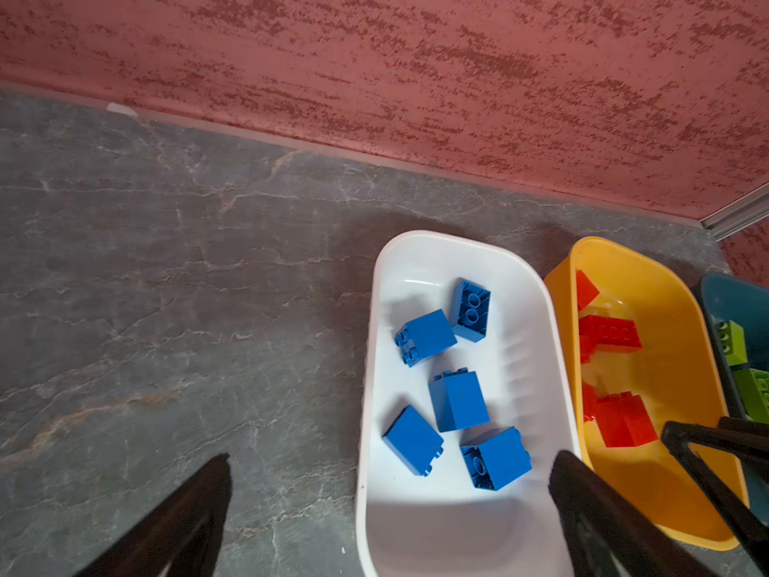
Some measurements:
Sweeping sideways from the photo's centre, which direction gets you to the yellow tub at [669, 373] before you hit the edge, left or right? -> right
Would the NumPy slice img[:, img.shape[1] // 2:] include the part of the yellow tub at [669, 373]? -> yes
